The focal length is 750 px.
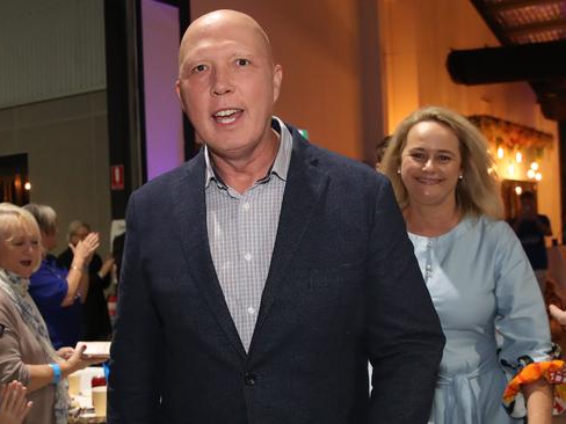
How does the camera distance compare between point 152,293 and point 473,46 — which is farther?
point 473,46

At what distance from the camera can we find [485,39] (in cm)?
1349

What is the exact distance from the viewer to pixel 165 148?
20.4ft

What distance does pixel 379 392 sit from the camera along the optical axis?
4.58 feet

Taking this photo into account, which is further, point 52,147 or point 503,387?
point 52,147

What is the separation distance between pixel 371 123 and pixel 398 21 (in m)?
1.53

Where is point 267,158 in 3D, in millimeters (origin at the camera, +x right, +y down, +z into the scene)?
(-32, -111, 1545)

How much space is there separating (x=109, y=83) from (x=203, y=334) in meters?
5.13

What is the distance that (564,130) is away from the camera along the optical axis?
18.2m

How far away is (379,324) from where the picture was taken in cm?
141

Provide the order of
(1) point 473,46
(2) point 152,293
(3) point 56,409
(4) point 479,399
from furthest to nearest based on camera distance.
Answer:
1. (1) point 473,46
2. (3) point 56,409
3. (4) point 479,399
4. (2) point 152,293

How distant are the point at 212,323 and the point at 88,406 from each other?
1.86 meters

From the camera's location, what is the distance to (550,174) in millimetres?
16487

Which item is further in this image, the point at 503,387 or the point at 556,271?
the point at 556,271

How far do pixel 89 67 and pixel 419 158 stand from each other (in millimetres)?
6937

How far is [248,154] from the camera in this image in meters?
1.50

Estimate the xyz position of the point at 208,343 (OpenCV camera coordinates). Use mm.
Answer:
(-137, 242, 1379)

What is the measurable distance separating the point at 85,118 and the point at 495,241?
286 inches

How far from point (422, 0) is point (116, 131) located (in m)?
6.17

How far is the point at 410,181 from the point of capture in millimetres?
2350

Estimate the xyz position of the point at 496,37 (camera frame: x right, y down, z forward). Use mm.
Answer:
(4046, -3301, 14099)

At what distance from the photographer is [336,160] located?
1.49 m

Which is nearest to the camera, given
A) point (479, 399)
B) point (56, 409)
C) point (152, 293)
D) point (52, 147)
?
point (152, 293)
